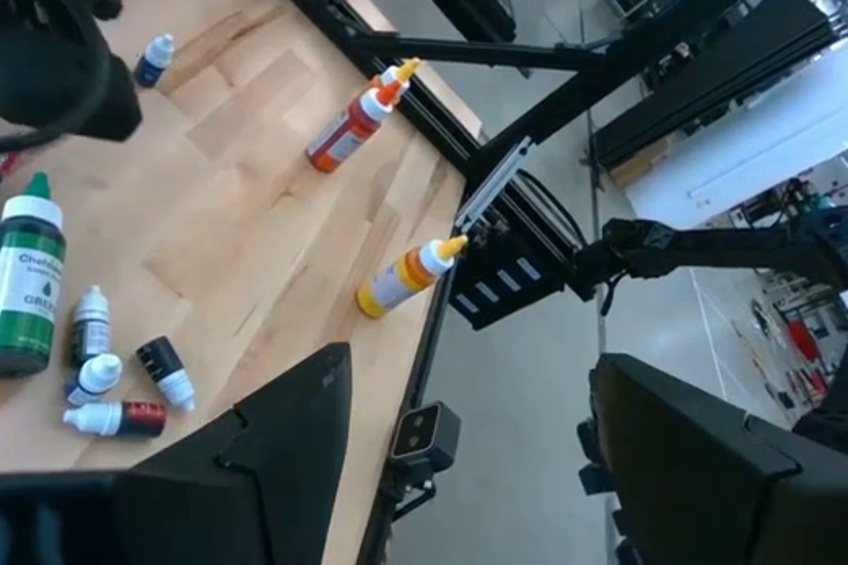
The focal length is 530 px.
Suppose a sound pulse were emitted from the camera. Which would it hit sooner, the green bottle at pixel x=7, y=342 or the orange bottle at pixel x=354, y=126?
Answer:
The green bottle
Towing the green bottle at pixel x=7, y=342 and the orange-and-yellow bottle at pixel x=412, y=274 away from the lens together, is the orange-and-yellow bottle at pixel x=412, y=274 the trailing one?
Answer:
No
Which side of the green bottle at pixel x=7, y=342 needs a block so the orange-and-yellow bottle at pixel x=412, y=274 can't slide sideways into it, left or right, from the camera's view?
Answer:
Right
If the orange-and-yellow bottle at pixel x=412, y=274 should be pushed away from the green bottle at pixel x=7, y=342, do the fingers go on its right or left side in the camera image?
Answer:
Left
